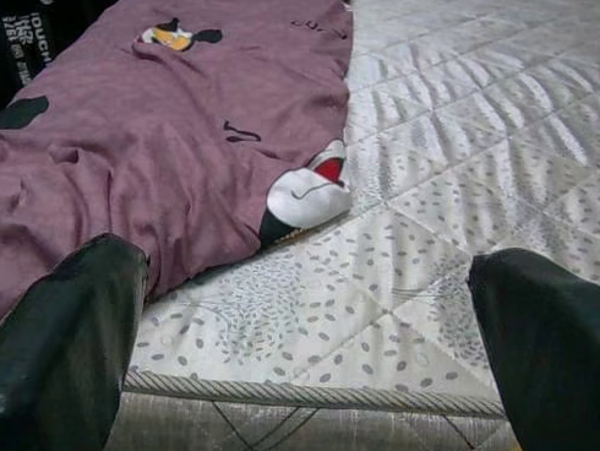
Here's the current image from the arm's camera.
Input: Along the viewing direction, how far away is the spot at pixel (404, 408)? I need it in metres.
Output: Somewhere near 0.303 m.
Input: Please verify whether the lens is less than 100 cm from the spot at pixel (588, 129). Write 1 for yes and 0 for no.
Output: 1
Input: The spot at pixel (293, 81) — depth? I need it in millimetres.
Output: Roughly 603 mm.
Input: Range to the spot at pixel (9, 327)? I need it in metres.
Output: It's 0.062 m away.
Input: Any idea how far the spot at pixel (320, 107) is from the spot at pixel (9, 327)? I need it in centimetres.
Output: roughly 50.4 cm
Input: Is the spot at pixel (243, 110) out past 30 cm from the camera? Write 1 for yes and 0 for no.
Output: 1
